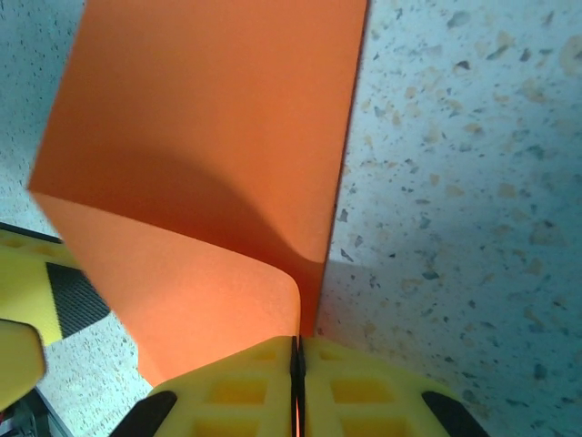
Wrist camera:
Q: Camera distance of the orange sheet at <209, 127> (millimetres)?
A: Roughly 105 mm from the viewpoint.
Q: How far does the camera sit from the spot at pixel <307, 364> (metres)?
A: 0.073 m from the camera.
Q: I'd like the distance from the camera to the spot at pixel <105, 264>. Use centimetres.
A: 13.0 cm.
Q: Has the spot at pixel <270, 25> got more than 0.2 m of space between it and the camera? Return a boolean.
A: false
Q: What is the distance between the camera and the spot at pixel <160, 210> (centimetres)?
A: I'd estimate 12.0 cm.
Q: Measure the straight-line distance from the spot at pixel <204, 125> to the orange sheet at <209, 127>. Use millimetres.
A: My estimate is 2 mm.
